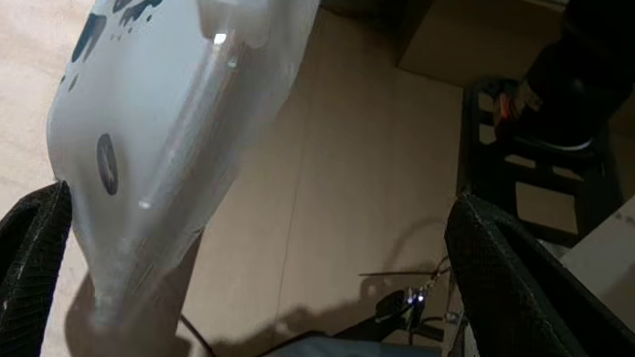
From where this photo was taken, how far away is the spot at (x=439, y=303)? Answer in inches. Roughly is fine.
Close to 24 inches.
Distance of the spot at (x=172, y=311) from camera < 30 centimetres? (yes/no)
yes
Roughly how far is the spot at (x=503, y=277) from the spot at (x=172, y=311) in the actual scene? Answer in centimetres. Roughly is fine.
That's roughly 15 centimetres.
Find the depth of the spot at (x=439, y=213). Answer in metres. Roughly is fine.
The camera is 1.36 metres from the spot at (x=439, y=213).
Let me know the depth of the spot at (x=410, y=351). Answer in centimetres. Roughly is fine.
About 83 centimetres from the camera.
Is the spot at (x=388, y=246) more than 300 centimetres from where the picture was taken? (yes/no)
no
